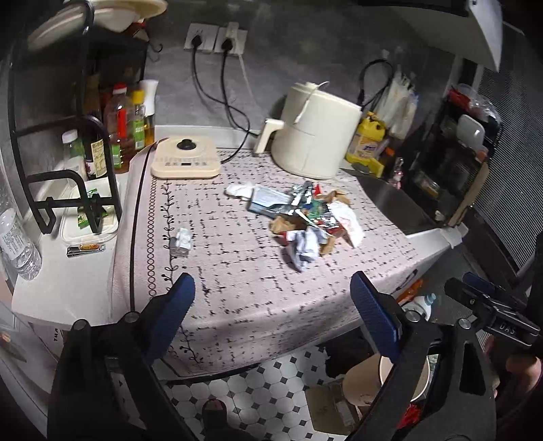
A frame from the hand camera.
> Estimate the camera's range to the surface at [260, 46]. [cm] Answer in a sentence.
The surface at [260, 46] sits about 47.6 cm away.
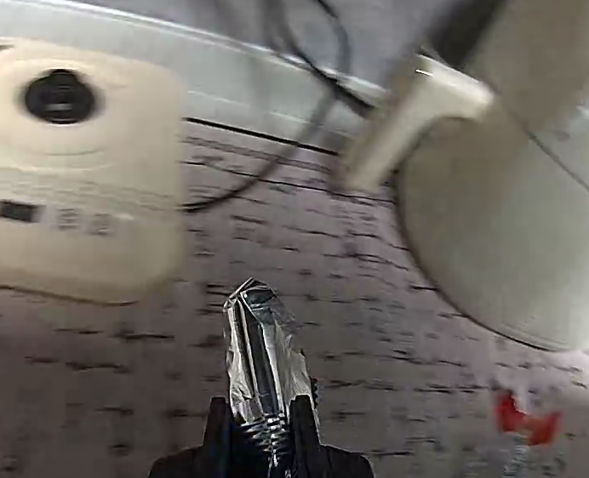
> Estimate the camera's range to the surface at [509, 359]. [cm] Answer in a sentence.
The surface at [509, 359] sits about 35.1 cm away.
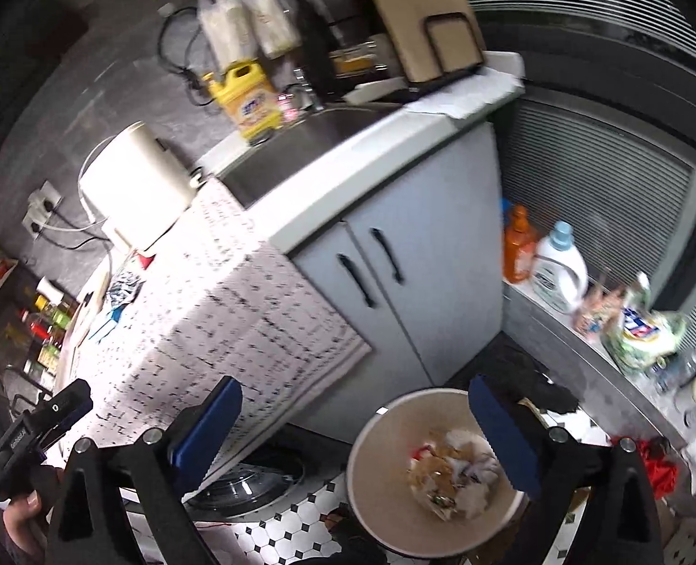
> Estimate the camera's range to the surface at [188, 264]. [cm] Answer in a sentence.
The surface at [188, 264] sits about 37.9 cm away.
